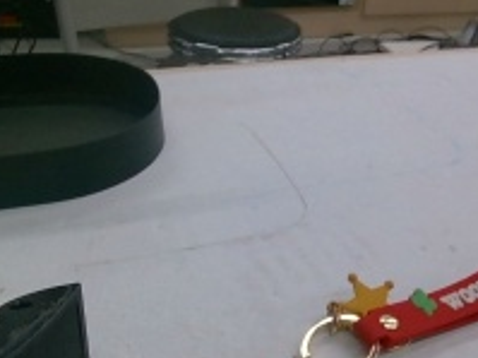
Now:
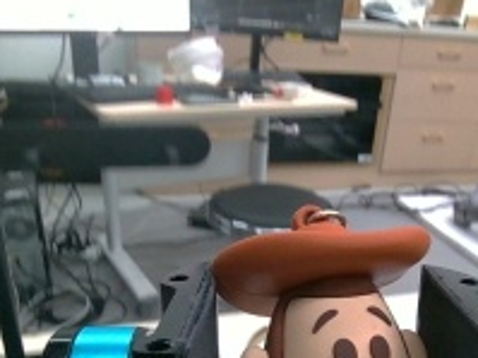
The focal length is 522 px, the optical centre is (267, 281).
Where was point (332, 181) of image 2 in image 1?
[312, 28]
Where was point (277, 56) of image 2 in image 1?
out of view
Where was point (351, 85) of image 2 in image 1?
out of view
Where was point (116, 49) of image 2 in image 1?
out of view
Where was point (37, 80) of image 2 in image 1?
out of view
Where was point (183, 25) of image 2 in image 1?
out of view
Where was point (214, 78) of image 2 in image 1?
out of view
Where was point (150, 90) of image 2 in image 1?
out of view
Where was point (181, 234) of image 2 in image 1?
hidden
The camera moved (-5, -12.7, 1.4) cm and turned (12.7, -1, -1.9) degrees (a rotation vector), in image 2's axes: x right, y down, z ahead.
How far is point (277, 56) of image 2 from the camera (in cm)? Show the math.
Match in image 1: out of view, so can't triangulate
Depth: about 243.3 cm
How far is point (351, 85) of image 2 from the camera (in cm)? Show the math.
Match in image 1: out of view, so can't triangulate
Depth: about 263.9 cm
